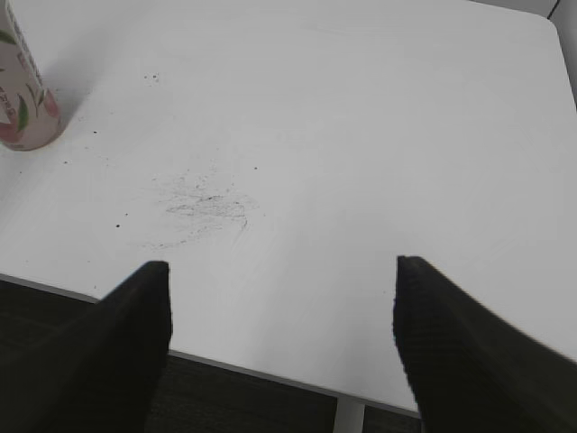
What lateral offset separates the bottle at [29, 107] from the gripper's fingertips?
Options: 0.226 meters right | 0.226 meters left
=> 0.226 meters left
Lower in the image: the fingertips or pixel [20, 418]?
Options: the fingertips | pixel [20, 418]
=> pixel [20, 418]
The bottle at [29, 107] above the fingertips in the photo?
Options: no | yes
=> yes
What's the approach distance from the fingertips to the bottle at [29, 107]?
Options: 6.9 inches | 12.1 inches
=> 12.1 inches
